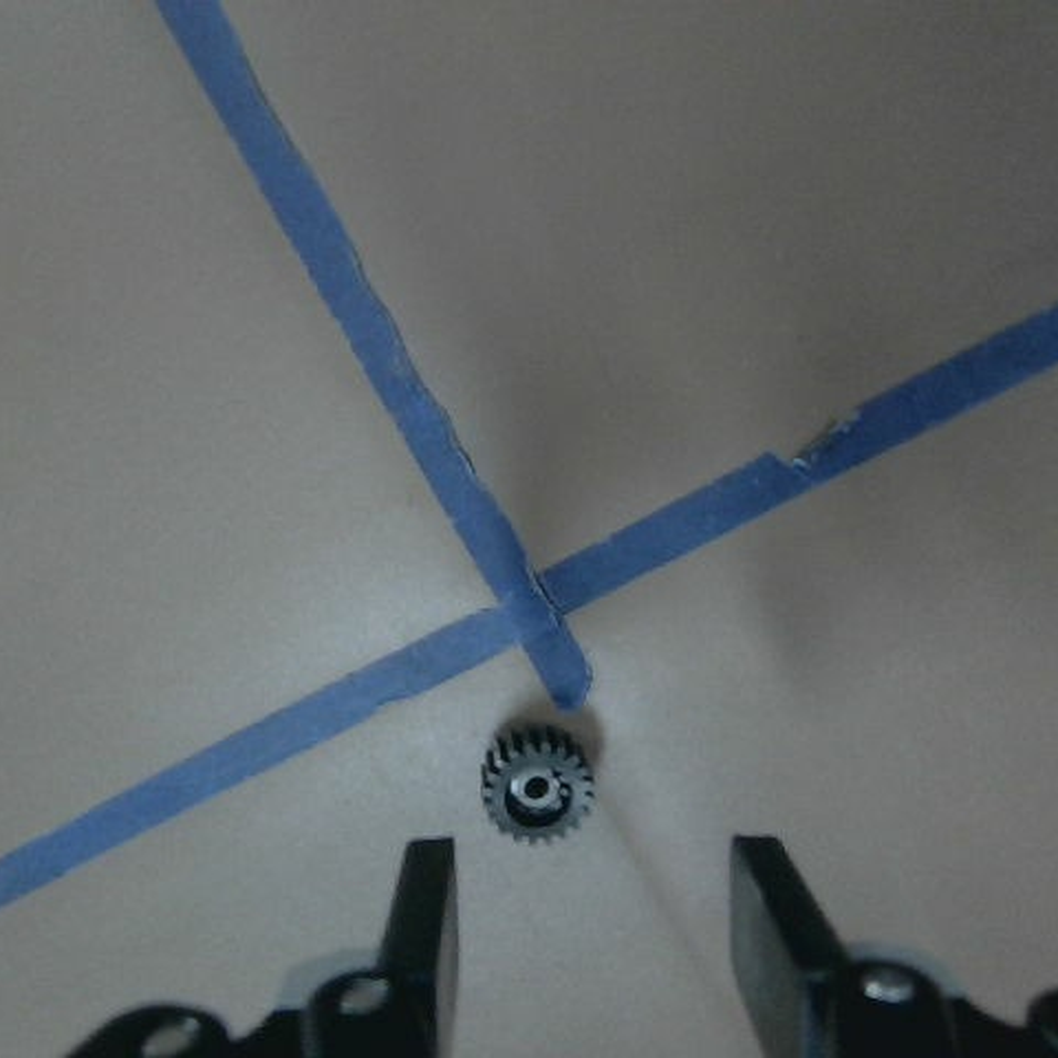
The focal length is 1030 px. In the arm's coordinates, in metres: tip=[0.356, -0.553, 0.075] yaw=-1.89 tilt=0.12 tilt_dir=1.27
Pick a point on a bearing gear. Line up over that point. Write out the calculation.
Bearing gear: at (538, 783)
Going straight down, the gripper lands at: (606, 745)
Offset right in the picture ≈ -0.015 m
Offset up in the picture ≈ -0.008 m
Picture right, in the arm's axes = (cos(yaw), sin(yaw)) = (cos(-1.89), sin(-1.89)) = (-0.314, -0.949)
Picture up, in the arm's axes = (-sin(yaw), cos(yaw)) = (0.949, -0.314)
Move = offset right × picture right + offset up × picture up = -0.015 × (-0.314, -0.949) + (-0.008) × (0.949, -0.314) = (-0.003, 0.017) m
Goal = tip + move = (0.356, -0.553) + (-0.003, 0.017) = (0.353, -0.536) m
Length of the move = √((-0.003)² + 0.017²) = 0.017 m
Already lined up (within 0.02 m)? 0.017 < 0.02, so yes
